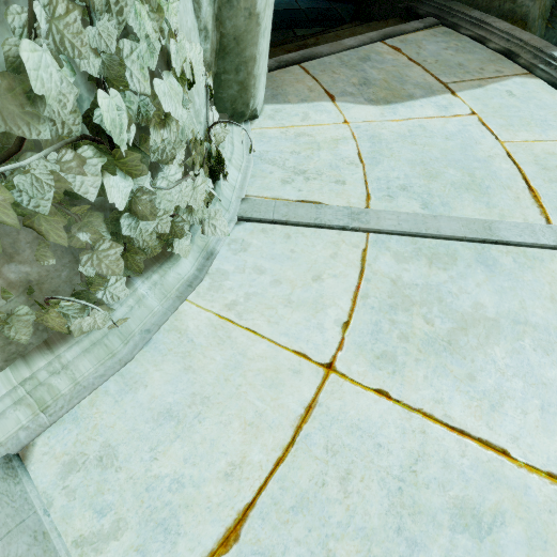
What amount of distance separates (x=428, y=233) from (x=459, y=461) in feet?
5.03

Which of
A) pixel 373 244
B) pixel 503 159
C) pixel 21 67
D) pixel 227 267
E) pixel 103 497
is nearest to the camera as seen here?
pixel 21 67

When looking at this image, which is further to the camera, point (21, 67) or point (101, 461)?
point (101, 461)

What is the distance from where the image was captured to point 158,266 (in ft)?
6.97

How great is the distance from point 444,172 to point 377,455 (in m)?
2.49

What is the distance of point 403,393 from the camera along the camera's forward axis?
1.86m

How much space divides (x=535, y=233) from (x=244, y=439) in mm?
2552

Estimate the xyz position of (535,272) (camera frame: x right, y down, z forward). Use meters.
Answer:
(1.80, -0.04, 2.41)

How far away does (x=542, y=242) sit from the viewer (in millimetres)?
2533

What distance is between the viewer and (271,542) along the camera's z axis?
146cm

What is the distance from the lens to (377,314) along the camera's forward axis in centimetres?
216

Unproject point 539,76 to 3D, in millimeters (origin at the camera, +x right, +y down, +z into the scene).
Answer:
(3197, -2470, 4241)

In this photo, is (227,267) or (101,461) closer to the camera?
(101,461)

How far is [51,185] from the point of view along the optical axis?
122 centimetres

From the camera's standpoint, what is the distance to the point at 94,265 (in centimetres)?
164

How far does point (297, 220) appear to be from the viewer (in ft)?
8.51

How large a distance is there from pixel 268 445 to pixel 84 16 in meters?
1.91

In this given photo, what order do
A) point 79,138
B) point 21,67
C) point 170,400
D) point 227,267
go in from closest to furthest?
point 21,67 → point 79,138 → point 170,400 → point 227,267

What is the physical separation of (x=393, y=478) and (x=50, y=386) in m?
1.77

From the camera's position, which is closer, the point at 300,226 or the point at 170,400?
the point at 170,400

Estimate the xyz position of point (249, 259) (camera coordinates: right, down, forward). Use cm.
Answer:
(-20, -13, 240)

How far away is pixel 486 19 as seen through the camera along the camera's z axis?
490cm

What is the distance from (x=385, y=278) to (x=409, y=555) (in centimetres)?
149
